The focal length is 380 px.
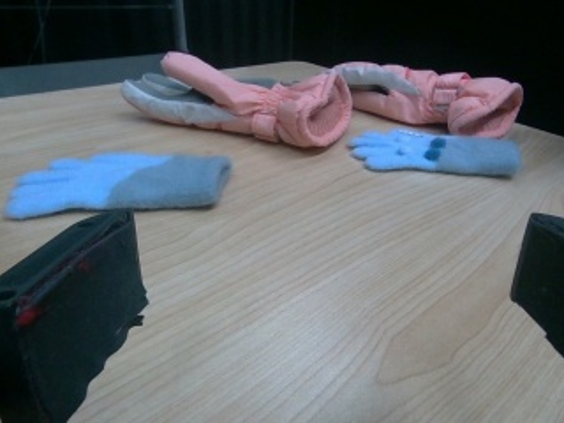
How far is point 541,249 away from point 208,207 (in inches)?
7.71

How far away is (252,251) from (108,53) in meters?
1.571

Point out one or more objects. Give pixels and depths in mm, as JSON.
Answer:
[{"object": "knit glove", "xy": [120, 184], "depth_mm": 247}]

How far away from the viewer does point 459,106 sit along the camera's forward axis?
1.132 feet

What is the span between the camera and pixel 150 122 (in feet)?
1.215

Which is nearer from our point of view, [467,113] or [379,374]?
[379,374]

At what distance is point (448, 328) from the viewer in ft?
0.549

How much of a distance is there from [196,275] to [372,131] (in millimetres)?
251

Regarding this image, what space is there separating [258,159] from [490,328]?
0.204 meters

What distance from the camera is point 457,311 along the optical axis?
17.6 centimetres

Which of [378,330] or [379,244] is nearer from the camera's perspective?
[378,330]

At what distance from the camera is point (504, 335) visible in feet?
0.542

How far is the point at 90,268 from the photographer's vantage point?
6.9 cm

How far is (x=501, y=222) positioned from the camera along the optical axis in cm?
24.2

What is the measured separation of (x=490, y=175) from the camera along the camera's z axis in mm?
299

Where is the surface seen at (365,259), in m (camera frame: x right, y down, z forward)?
(0.046, 0.026, 0.207)

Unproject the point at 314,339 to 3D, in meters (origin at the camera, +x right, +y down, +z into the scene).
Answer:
(0.014, 0.054, 0.161)

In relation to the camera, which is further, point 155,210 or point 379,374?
point 155,210
